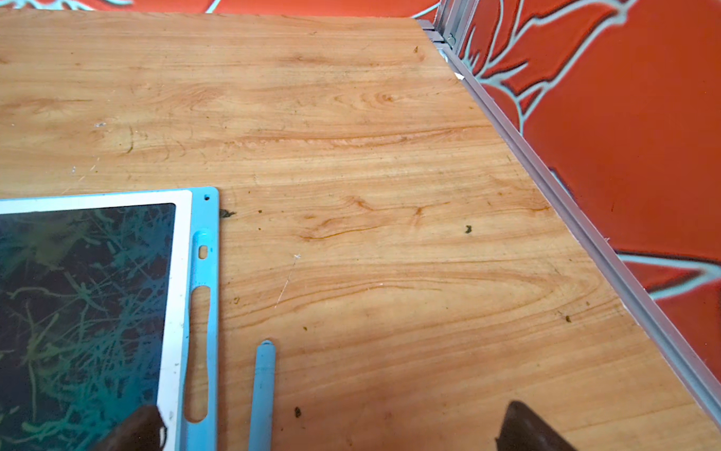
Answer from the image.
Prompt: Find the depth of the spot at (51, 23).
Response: Depth: 0.317 meters.

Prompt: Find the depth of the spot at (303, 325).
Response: Depth: 0.180 meters.

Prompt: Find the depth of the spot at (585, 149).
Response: Depth: 0.338 meters.

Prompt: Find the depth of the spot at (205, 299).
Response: Depth: 0.177 meters.

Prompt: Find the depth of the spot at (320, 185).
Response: Depth: 0.242 meters.

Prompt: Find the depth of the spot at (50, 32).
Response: Depth: 0.308 meters.

